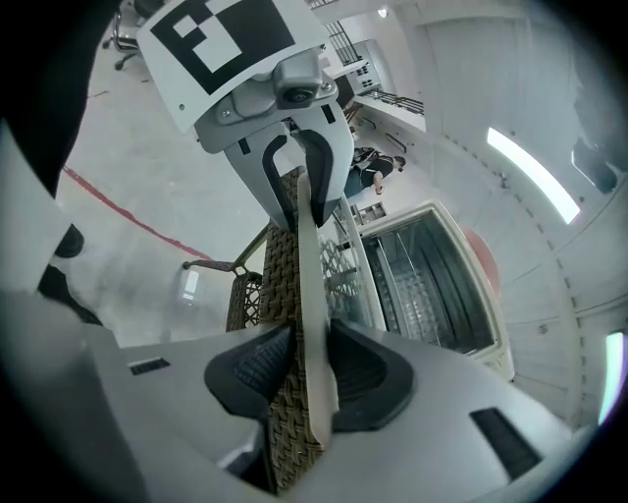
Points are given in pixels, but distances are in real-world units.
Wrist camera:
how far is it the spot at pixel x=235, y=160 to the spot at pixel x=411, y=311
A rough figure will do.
Approx. 581 mm

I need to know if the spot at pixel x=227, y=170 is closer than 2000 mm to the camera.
Yes

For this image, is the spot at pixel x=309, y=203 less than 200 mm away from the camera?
Yes

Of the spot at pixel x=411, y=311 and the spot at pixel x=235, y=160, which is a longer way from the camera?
The spot at pixel x=411, y=311

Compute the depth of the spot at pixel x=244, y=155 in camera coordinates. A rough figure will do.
Approx. 98 mm

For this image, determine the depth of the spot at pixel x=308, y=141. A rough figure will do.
Approx. 125 mm

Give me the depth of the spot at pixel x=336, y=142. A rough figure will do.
Approx. 110 mm

